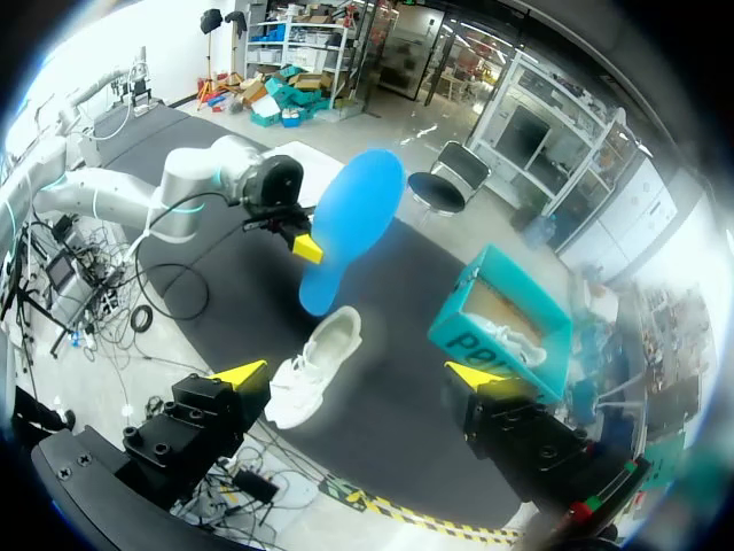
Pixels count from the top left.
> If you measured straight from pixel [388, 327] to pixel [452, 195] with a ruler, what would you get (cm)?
108.3 cm.
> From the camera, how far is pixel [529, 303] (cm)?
63.0 cm.
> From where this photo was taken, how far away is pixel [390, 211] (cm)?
23.8 cm.
